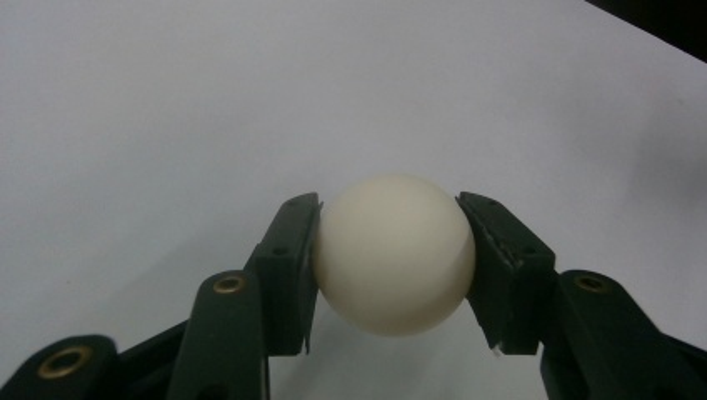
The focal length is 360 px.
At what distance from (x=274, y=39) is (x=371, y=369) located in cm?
18.7

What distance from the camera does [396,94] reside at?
0.691 feet

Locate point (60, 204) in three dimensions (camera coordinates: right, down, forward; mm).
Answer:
(-111, 1, 137)

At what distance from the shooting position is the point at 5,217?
0.130 metres

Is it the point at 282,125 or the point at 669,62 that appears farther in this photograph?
the point at 669,62

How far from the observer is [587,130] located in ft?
0.755

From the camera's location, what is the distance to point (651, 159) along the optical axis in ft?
0.746

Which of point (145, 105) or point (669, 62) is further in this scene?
point (669, 62)

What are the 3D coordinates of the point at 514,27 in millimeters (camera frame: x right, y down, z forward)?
(126, -136, 283)

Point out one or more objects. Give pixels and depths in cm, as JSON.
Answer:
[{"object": "white ball", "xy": [392, 254], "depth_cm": 6.7}]

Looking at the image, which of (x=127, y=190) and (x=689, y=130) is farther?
(x=689, y=130)

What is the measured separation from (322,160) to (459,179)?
0.070 metres

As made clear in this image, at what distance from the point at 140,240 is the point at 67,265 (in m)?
0.024

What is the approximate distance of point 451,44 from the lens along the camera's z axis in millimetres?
251

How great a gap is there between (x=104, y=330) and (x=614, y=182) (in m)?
0.256

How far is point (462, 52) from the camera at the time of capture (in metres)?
0.249

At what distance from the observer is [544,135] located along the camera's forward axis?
218 mm

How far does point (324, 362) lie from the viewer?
12.6 cm
